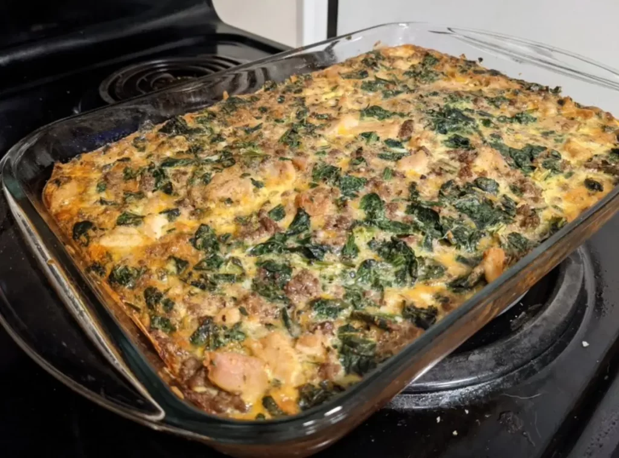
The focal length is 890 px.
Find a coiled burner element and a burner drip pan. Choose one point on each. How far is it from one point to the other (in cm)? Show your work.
Coiled burner element: pixel (159, 75), depth ~ 98.0 cm
Burner drip pan: pixel (509, 342), depth ~ 66.9 cm
Gap across the image ~ 40.7 cm
Depth gap = 98.0 - 66.9 = 31.1 cm
Straight-line distance = sqrt(gap across the image**2 + depth gap**2) = sqrt(40.7**2 + 31.1**2) = 51.2 cm
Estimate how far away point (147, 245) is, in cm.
67.1
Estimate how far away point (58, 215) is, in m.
0.703
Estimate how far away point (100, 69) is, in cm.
98.7
